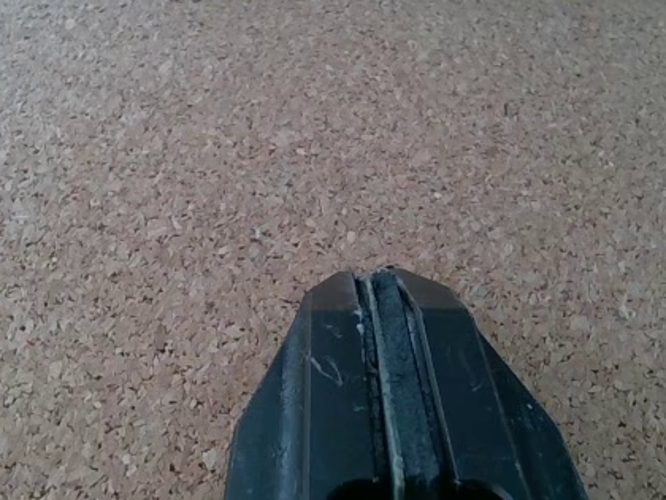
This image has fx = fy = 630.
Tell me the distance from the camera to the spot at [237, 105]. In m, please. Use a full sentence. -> As far as I can tell, the spot at [237, 105] is 0.143 metres from the camera.
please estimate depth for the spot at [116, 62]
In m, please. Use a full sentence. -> The spot at [116, 62] lies at roughly 0.153 metres from the camera.
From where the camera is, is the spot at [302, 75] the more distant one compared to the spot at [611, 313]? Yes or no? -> yes
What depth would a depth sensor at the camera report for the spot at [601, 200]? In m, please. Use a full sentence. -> The spot at [601, 200] is at a depth of 0.125 metres.
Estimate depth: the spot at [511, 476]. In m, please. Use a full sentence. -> The camera is separated from the spot at [511, 476] by 0.059 metres.
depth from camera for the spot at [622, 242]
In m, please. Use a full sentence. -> The camera is separated from the spot at [622, 242] by 0.119 metres.
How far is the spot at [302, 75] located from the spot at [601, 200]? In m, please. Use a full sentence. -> The spot at [601, 200] lies at a distance from the spot at [302, 75] of about 0.073 metres.
